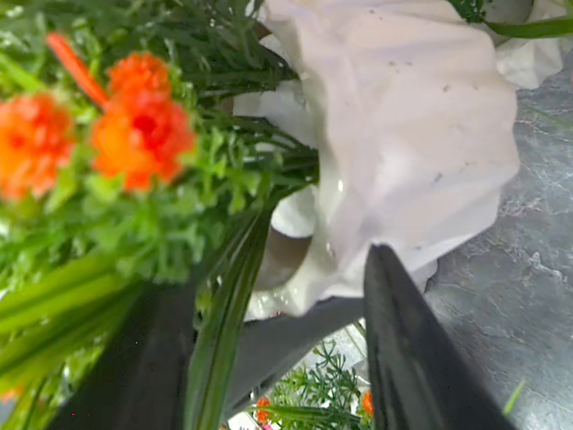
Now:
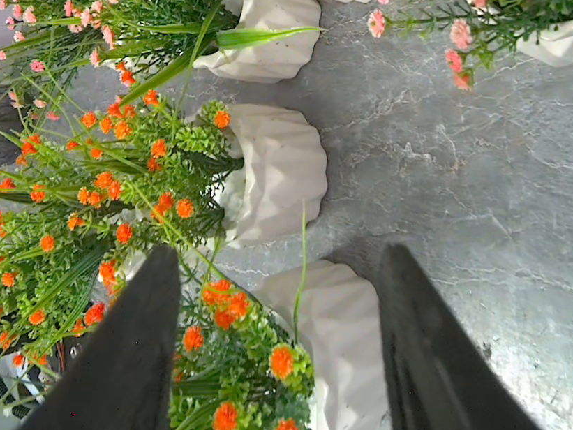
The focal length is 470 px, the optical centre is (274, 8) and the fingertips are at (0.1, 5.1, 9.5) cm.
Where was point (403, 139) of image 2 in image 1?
[531, 247]
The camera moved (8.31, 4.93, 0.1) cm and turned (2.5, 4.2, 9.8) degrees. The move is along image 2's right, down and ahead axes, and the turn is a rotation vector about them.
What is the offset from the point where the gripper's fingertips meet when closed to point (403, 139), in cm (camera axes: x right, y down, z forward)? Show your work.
Same point in image 1: (531, 247)
Lens distortion: small
With the camera's turn undone = (531, 247) rotated by (-2.5, -4.2, -9.8) degrees = (530, 219)
Disparity in x = 530 − 403 = 127 px
Pixels from centre = 530 − 274 = 256 px
Depth = (focal length × move right − pixels from centre × move ahead) / disparity = (470 × 8.31 − 256 × 0.1) / 127 = (3905.7 − 25.6) / 127 = 3880.1 / 127 = 30.6 cm
Right of the camera ≈ 8.4 cm
Down from the camera ≈ 8.0 cm
Offset = (right, down, depth) − fingertips = (8.4, 8.0, 30.6) − (0.1, 5.1, 9.5) = (8.3, 2.9, 21.1) cm
Between the fingers? no
